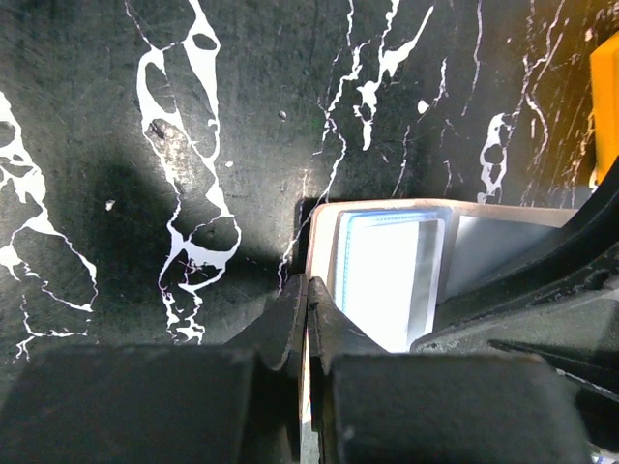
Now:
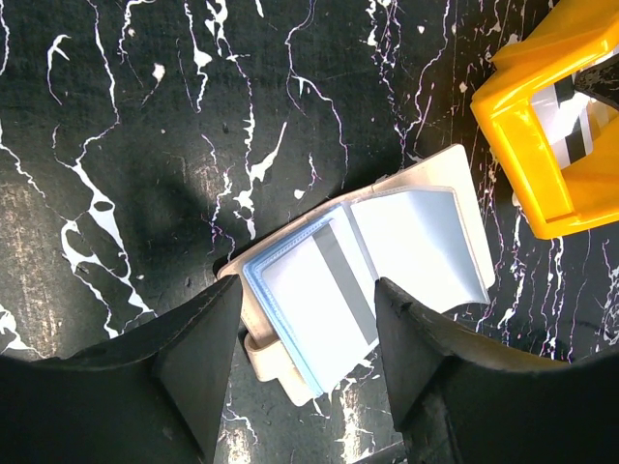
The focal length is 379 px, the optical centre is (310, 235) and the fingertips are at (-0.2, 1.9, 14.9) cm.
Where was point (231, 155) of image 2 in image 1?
[369, 27]
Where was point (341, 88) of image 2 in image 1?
out of view
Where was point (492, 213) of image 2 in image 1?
[572, 189]
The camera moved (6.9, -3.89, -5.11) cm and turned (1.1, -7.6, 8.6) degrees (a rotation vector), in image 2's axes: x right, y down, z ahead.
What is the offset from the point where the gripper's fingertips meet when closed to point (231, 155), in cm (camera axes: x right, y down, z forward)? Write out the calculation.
Same point in image 1: (369, 27)
Lens distortion: small
With the camera's turn undone = (369, 27) rotated by (-1.1, 7.6, -8.6) degrees = (389, 21)
Shift in x = 389 - 231 = 158 px
Pixels from centre = 389 - 310 = 79 px
Depth = (focal length * move right - pixels from centre * move ahead) / shift = (379 * 6.9 - 79 * (-5.11)) / 158 = (2615.1 - (-403.69)) / 158 = 3018.79 / 158 = 19.1 cm
Right of the camera = (x - centre x) * depth / focal length = (231 - 310) * 19.1 / 379 = -4.0 cm
Down from the camera = (y - centre y) * depth / focal length = (155 - 235) * 19.1 / 379 = -4.0 cm
From the fingertips = (right, down, depth) - fingertips = (-4.0, -4.0, 19.1) - (-0.2, 1.9, 14.9) = (-3.8, -5.9, 4.2) cm
Would the fingertips close on that exact spot? no
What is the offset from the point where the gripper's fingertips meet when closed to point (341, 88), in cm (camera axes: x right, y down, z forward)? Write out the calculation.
Same point in image 1: out of view, so can't triangulate
Depth ~ 21.0 cm
Right of the camera = (x - centre x) * depth / focal length = (341 - 310) * 21.0 / 379 = 1.7 cm
Down from the camera = (y - centre y) * depth / focal length = (88 - 235) * 21.0 / 379 = -8.1 cm
From the fingertips = (right, down, depth) - fingertips = (1.7, -8.1, 21.0) - (-0.2, 1.9, 14.9) = (1.9, -10.0, 6.1) cm
Would the fingertips close on that exact spot? no
